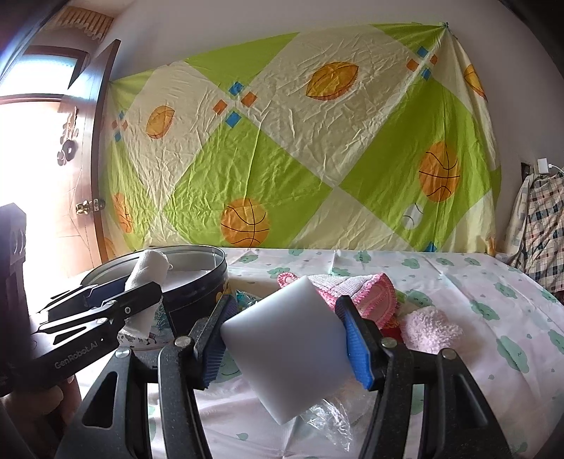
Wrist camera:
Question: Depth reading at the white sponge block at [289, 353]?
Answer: 8.6 cm

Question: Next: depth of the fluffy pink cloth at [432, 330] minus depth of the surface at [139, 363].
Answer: 9.8 cm

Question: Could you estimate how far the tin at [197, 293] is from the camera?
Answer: 24.4 cm

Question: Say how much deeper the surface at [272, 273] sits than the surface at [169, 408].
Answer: 40.7 cm

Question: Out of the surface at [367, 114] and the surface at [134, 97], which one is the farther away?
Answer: The surface at [134, 97]

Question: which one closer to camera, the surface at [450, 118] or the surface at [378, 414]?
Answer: The surface at [378, 414]

